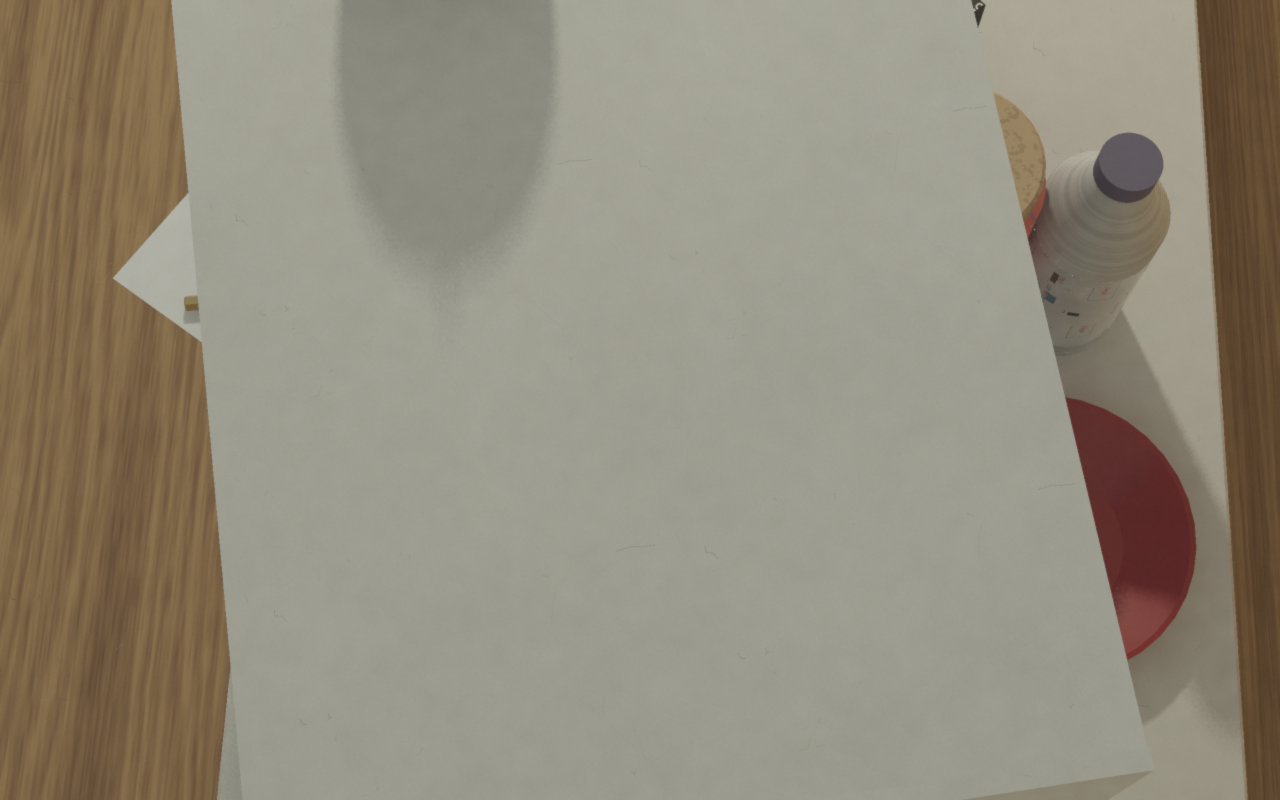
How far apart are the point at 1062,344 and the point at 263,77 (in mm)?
543

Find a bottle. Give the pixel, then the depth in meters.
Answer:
[1097, 236], 0.974 meters

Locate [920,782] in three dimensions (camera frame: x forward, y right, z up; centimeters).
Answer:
(59.7, 8.2, -11.2)

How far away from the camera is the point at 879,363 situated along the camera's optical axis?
640 millimetres

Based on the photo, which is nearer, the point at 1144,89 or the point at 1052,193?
the point at 1052,193

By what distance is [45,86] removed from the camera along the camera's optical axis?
6.034 feet

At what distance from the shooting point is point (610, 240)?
0.653m

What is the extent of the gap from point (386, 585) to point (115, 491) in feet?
3.800

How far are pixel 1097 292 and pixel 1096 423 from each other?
8.4 cm

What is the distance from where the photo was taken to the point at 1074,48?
3.805 ft

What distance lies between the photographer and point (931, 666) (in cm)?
60.9

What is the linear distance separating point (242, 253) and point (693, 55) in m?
0.162

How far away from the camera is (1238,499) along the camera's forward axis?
1.602 m

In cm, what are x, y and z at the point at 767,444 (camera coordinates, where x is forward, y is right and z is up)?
(63.1, 3.9, -1.4)

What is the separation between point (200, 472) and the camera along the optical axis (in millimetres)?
1720

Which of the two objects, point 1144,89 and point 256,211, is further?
point 1144,89

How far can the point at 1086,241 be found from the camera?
97.8 centimetres

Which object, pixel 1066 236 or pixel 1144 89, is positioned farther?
pixel 1144 89
